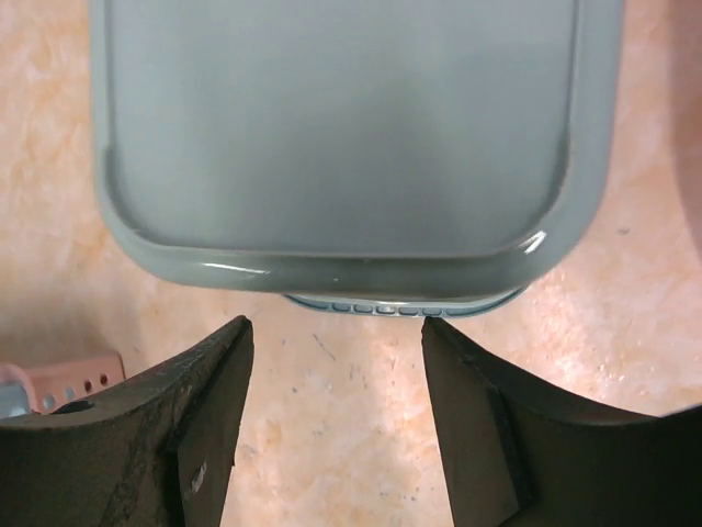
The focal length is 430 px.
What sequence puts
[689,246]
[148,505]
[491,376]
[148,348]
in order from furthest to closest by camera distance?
1. [148,348]
2. [689,246]
3. [491,376]
4. [148,505]

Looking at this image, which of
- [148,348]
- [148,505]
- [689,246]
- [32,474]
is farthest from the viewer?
[148,348]

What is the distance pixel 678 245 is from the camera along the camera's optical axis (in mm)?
250

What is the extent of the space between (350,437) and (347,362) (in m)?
0.053

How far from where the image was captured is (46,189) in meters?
0.345

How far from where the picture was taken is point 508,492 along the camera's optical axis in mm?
75

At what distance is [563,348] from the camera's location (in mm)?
266

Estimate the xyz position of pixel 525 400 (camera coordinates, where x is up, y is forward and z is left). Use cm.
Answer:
(-2.4, 7.8, -3.2)

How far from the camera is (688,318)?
0.250 m

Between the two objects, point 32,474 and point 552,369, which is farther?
point 552,369

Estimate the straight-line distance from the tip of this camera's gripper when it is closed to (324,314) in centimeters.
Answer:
15.1

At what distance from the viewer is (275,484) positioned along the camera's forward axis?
313 millimetres

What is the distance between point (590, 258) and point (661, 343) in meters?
0.065

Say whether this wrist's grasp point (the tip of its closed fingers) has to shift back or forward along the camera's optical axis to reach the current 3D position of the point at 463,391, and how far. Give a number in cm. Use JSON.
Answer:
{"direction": "back", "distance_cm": 4.8}

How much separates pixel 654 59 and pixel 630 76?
1.5cm

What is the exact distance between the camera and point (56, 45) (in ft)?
1.106

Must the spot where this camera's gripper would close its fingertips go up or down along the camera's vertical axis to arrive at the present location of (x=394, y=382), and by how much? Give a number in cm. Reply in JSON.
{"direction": "down", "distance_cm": 5.8}

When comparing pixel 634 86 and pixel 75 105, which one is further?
pixel 75 105

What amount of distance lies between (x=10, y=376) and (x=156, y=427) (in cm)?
25.8

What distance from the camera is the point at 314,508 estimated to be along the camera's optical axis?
307 millimetres

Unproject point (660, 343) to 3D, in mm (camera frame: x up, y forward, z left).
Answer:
(-45, 254, -185)

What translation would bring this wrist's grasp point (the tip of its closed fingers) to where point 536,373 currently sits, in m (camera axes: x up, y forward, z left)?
(-0.047, 0.121, -0.121)

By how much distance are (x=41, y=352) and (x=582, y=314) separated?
41.3 cm

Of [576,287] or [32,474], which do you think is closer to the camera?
[32,474]

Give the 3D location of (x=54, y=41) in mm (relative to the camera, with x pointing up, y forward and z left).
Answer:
(179, 338, 236)

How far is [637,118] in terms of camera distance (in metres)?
0.252

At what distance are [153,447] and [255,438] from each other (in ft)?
0.871
